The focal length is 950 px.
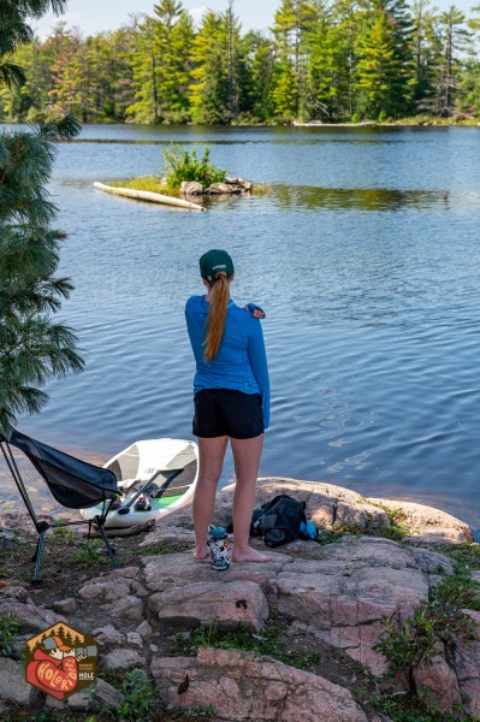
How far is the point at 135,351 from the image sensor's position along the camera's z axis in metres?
14.1

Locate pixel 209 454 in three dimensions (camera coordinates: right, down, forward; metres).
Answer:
(-0.17, 0.51, 5.23)

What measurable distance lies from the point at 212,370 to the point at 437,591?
1.65m

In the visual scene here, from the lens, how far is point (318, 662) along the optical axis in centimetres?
438

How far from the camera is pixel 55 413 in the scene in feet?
37.6

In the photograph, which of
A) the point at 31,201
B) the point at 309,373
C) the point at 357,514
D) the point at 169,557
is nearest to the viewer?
the point at 31,201

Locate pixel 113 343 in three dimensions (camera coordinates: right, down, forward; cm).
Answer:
(-193, -27, 1455)

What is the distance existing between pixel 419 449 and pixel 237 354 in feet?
17.2

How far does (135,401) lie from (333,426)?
2604 mm

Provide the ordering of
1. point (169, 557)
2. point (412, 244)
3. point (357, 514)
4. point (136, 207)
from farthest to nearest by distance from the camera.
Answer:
point (136, 207)
point (412, 244)
point (357, 514)
point (169, 557)

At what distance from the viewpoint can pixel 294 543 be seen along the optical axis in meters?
5.85

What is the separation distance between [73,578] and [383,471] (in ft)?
15.1

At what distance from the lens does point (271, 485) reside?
734 cm

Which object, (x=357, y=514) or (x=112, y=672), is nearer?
(x=112, y=672)

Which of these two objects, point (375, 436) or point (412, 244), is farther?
point (412, 244)

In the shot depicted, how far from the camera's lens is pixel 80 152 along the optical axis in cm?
6131

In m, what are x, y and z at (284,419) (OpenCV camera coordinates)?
(0.51, 0.67, 10.87)

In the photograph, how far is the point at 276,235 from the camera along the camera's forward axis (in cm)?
2544

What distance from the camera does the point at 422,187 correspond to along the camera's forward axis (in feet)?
126

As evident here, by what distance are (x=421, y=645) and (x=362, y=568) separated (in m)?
0.87

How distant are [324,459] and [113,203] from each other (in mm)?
25447

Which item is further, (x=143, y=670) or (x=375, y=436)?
(x=375, y=436)

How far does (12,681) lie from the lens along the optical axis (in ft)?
13.0
